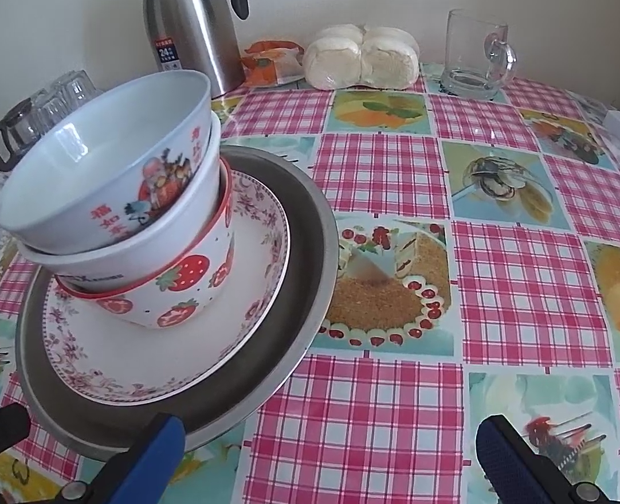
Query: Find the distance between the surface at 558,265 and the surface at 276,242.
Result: 21.7 cm
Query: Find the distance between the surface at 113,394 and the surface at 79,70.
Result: 79.2 cm
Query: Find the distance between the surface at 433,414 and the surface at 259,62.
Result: 47.4 cm
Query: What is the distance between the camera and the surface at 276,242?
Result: 21.1 cm
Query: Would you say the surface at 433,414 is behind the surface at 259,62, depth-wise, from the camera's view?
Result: nope
